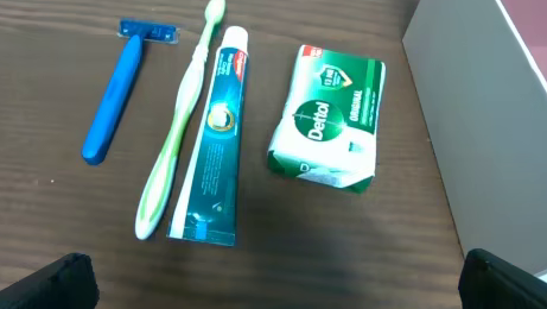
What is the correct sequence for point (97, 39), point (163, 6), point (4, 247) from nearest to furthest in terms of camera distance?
point (4, 247), point (97, 39), point (163, 6)

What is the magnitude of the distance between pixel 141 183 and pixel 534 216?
189 mm

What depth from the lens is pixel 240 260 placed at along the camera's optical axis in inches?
7.82

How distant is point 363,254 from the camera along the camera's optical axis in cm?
20.5

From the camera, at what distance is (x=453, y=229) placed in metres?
0.22

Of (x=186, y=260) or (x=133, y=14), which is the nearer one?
(x=186, y=260)

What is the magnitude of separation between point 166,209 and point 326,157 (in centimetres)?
9.0

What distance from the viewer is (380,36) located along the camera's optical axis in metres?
0.30

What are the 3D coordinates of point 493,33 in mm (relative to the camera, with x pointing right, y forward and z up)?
(104, 180, 57)

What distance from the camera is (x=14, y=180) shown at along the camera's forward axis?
0.695 ft

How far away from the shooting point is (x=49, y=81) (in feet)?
0.82

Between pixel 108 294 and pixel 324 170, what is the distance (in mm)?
122

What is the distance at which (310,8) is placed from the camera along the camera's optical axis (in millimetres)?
307

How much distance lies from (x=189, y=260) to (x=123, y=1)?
21.4cm

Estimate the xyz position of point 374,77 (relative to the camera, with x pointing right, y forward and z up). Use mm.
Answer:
(61, 231, 46)

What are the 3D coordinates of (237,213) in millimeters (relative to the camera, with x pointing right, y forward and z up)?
(-19, 212, -32)

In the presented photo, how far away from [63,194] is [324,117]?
0.15m

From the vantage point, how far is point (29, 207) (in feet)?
0.67

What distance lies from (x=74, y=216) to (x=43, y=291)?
5.57 inches

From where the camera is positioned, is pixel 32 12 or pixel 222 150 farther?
pixel 32 12

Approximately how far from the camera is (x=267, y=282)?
0.19 m

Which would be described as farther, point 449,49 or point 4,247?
point 449,49

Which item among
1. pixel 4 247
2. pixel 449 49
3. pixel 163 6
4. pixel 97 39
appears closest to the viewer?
pixel 4 247
